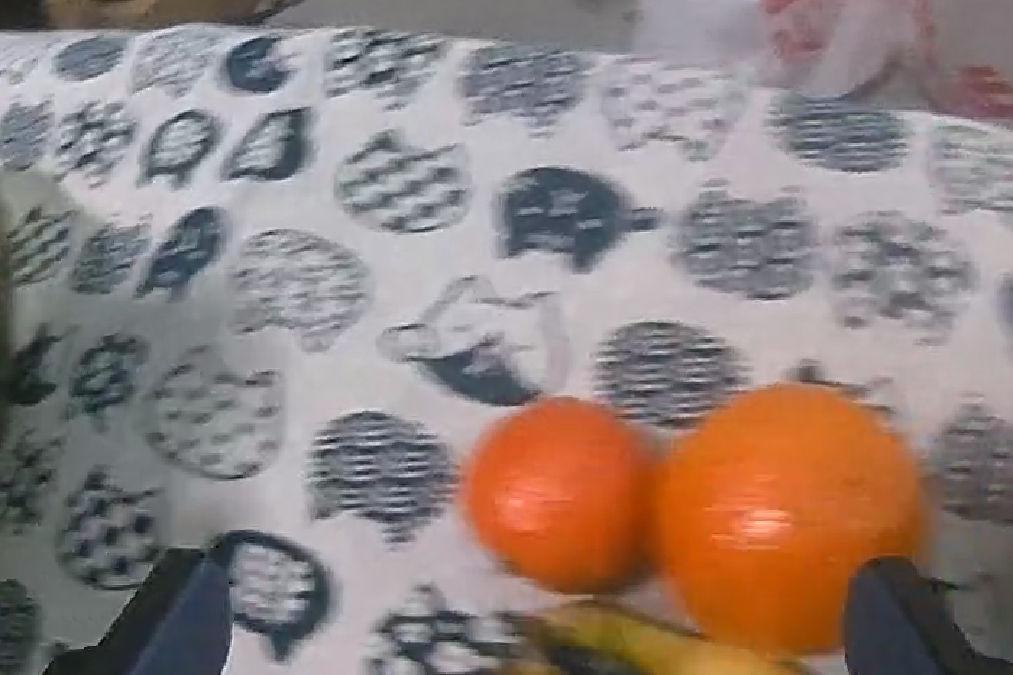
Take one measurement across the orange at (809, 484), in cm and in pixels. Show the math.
True span ≈ 6.0 cm
Endpoints: (693, 617), (873, 413)
Span in pixels = √((873 - 693)² + (617 - 413)²) = 272 px
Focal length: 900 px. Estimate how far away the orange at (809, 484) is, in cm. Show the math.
Distance = focal length × true span / span in pixels = 900 × 6.0 / 272 = 19.9 cm
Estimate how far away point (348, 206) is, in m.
0.273
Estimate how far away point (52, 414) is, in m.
0.268
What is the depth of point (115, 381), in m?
0.257
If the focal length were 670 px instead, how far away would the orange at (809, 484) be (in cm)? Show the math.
Distance = focal length × true span / span in pixels = 670 × 6.0 / 272 = 14.8 cm
